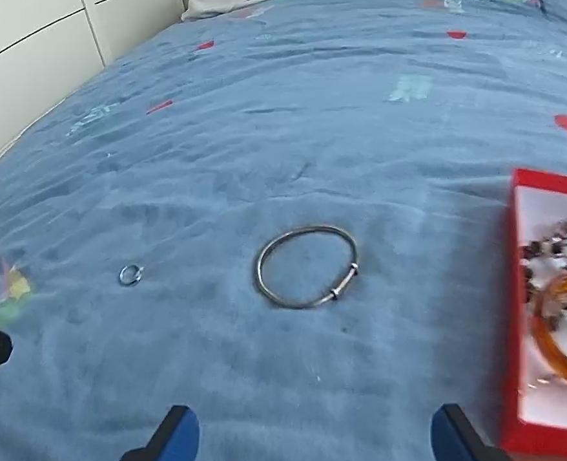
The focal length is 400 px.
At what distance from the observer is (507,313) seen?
0.660 feet

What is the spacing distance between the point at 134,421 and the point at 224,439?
63 mm

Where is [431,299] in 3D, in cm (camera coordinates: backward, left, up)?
(-21.9, -8.6, -3.8)

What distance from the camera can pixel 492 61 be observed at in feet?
1.710

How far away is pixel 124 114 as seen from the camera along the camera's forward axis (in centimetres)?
58.5

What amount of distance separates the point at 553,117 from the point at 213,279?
0.415 m

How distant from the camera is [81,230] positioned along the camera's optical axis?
36.0 cm

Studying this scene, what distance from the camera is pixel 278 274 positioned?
0.259 metres

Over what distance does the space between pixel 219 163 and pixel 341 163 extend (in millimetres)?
119

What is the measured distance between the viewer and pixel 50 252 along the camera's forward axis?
1.147ft

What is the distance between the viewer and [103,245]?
0.334 m

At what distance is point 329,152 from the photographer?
358 mm

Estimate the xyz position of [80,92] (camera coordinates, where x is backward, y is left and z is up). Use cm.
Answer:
(-86.1, 50.4, 36.5)

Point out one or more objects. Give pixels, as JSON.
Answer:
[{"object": "silver bangle", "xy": [308, 277]}, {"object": "small silver ring", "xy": [130, 275]}]

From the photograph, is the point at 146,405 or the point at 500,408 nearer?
the point at 500,408

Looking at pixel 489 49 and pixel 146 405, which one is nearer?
pixel 146 405

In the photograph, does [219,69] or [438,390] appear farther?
[219,69]

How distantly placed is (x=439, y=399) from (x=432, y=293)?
6.9 cm
